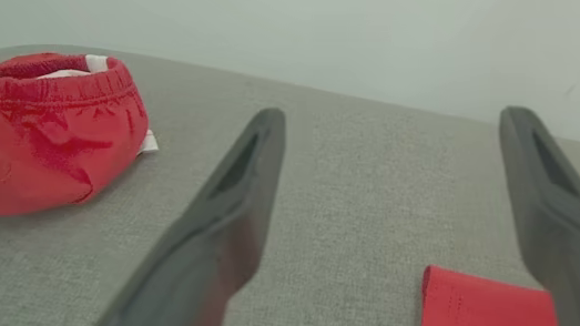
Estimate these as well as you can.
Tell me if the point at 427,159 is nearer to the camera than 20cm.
nope
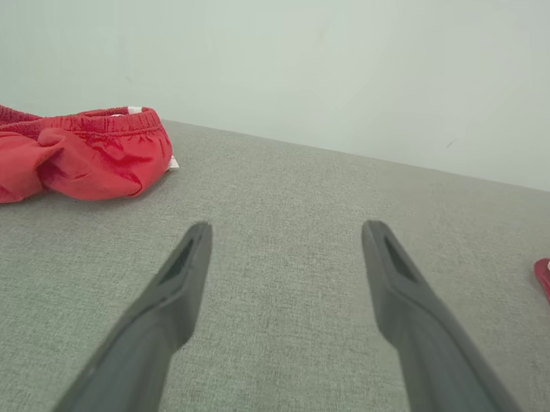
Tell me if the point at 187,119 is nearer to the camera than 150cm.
yep
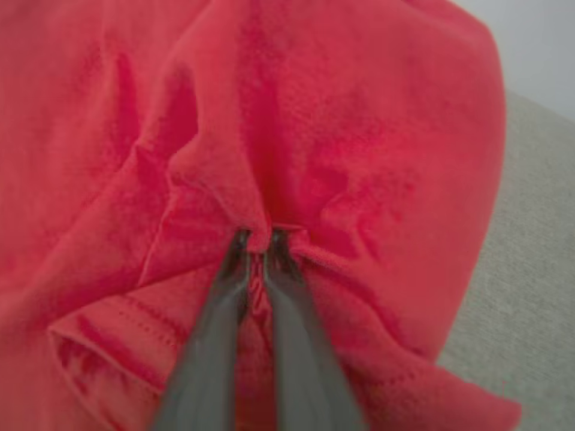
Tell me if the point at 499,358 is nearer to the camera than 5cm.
nope
